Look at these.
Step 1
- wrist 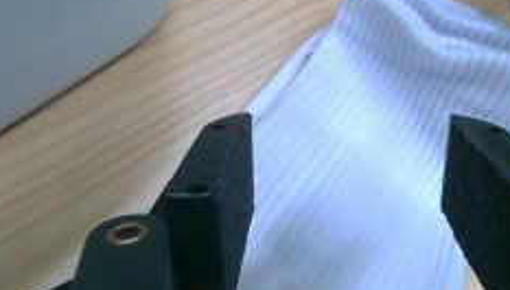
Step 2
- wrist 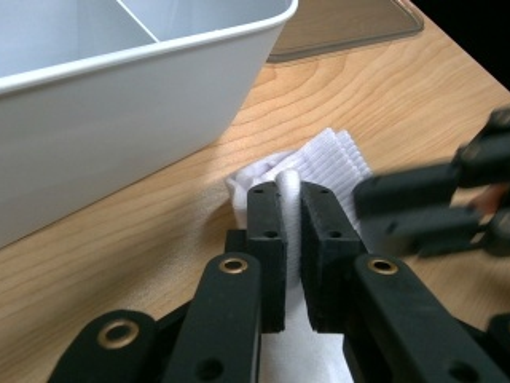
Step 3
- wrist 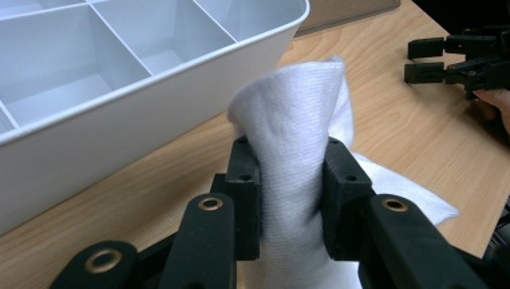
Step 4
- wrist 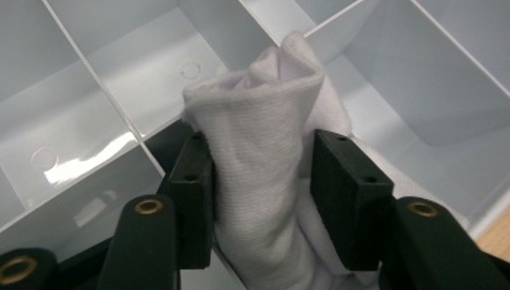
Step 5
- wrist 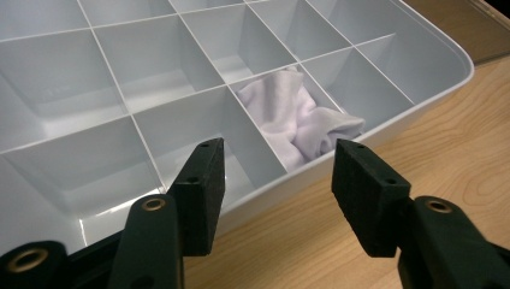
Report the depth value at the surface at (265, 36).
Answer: About 0.291 meters
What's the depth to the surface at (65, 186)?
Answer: About 0.201 meters
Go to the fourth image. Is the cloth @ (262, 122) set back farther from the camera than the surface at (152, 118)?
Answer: No
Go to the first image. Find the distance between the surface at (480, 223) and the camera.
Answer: About 0.087 meters
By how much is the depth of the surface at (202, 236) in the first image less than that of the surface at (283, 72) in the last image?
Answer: 0.172 meters
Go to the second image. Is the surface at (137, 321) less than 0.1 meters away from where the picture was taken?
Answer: Yes
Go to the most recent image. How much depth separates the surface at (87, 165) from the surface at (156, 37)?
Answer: About 0.061 meters
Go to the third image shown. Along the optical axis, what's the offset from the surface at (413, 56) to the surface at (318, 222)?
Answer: About -0.399 meters
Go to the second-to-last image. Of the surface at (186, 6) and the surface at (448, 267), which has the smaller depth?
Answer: The surface at (448, 267)
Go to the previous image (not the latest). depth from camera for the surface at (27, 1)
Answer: About 0.184 meters
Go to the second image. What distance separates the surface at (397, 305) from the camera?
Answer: About 0.061 meters
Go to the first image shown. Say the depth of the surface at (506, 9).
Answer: About 0.290 meters
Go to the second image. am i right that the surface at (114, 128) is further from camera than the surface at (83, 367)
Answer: Yes
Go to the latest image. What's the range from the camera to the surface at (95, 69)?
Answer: About 0.244 meters
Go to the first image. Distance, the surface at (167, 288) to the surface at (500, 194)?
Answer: About 0.057 meters
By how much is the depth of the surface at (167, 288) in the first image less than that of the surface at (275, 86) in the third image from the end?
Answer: 0.024 meters
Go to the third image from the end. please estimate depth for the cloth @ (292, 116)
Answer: About 0.086 meters
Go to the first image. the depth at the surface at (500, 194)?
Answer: About 0.079 meters
